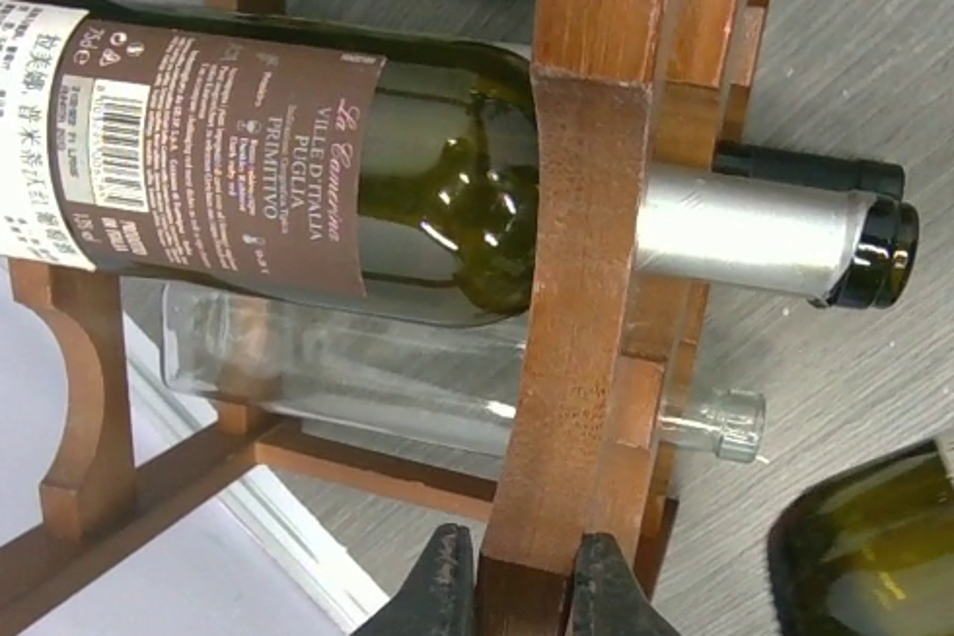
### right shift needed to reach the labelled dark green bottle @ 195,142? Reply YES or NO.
NO

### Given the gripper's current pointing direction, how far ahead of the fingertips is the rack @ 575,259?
approx. 0.9 cm

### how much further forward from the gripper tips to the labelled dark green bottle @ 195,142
approx. 9.5 cm

